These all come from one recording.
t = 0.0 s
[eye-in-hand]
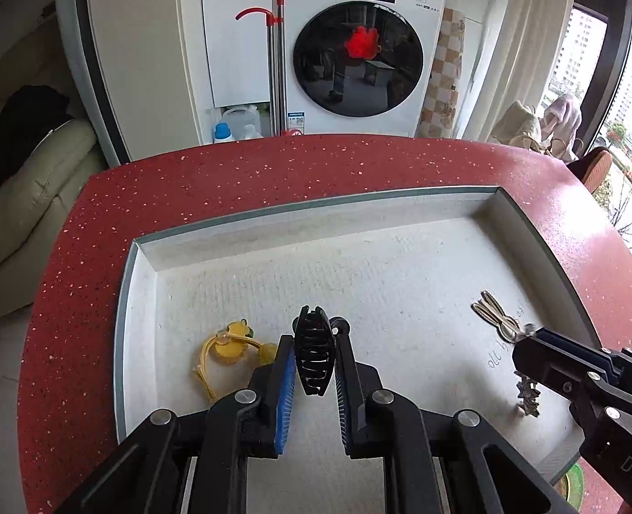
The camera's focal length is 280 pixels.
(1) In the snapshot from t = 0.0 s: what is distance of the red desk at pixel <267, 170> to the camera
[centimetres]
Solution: 25.4cm
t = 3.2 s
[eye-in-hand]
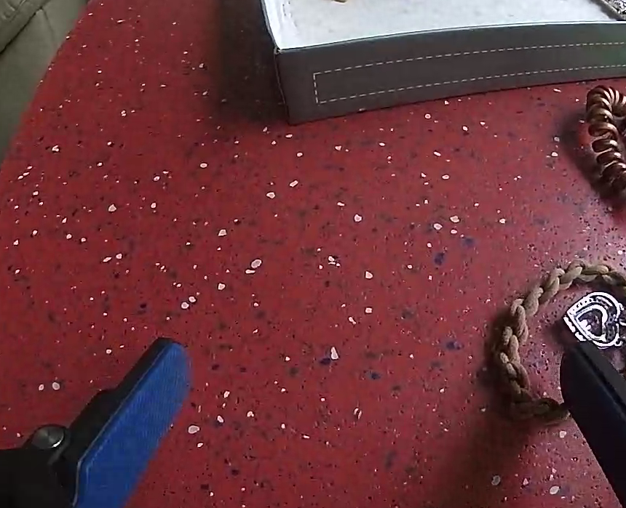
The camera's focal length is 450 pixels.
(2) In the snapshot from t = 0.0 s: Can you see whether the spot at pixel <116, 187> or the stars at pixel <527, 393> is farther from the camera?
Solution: the spot at pixel <116, 187>
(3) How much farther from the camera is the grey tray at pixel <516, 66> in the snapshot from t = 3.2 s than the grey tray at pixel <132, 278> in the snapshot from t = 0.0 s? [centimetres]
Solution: 2.3cm
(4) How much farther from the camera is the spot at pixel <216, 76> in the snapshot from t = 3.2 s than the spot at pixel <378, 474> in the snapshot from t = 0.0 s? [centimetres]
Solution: 10.0cm
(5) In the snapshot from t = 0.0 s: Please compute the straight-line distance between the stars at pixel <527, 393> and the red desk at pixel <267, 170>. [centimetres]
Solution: 27.0cm
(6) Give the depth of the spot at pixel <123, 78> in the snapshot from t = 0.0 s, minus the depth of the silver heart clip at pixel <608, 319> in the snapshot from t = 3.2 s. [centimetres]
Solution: 39.3cm
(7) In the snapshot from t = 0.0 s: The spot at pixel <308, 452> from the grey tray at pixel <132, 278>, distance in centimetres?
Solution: 13.7cm
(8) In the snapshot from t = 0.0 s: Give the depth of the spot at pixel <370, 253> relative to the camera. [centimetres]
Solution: 19.0cm
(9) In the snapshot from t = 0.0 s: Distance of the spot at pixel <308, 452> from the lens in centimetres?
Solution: 11.3cm
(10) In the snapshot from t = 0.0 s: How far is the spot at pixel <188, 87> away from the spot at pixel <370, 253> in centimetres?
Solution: 72.6cm
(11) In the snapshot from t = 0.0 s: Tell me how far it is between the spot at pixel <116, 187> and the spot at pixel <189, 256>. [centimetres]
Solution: 17.2cm
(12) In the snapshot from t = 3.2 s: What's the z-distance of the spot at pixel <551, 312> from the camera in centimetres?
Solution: 12.5cm
